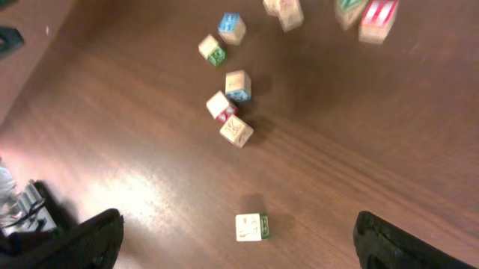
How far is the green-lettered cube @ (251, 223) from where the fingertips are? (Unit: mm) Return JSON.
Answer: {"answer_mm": 203}
